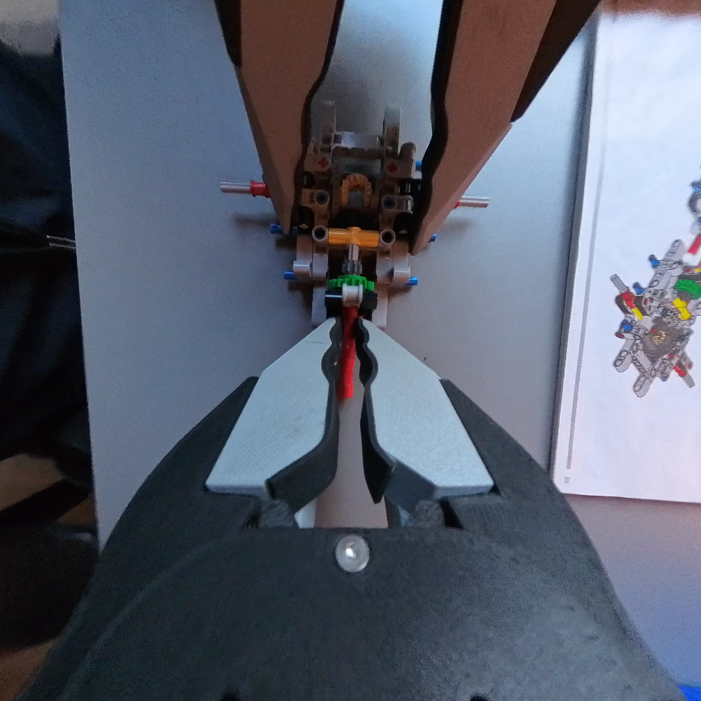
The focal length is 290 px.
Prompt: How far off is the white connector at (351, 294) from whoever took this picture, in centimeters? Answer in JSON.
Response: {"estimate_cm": 13.3}

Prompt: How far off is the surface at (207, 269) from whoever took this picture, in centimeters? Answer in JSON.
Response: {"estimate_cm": 16.9}

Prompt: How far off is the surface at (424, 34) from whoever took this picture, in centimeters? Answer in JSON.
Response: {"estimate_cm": 15.8}

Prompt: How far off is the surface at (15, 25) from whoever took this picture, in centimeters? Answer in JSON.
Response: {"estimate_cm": 84.7}

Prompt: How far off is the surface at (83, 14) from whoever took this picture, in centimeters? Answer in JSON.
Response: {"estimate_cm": 16.3}

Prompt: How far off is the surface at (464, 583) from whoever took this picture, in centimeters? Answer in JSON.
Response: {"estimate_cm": 4.6}

